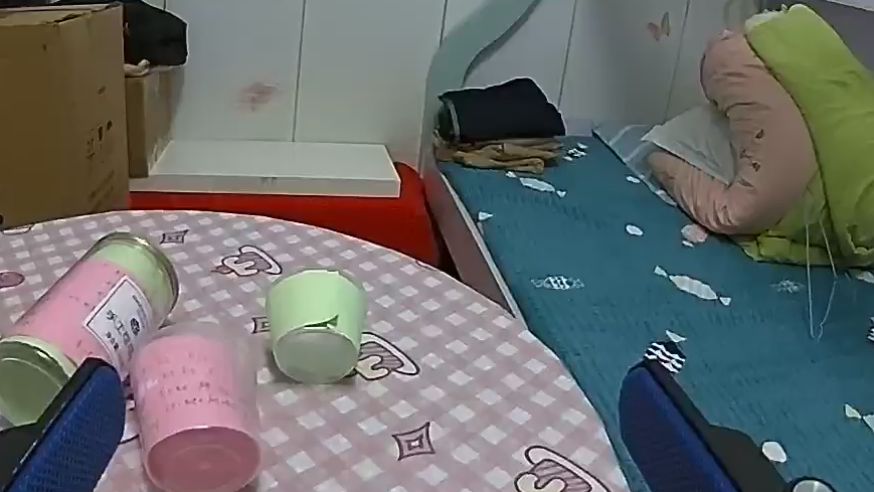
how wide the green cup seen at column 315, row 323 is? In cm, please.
roughly 5.5 centimetres
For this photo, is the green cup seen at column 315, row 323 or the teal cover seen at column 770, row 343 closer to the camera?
That's the green cup.
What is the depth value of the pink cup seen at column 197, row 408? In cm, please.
The depth is 26.0 centimetres.
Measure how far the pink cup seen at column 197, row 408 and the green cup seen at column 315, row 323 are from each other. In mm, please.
I'd say 97 millimetres.
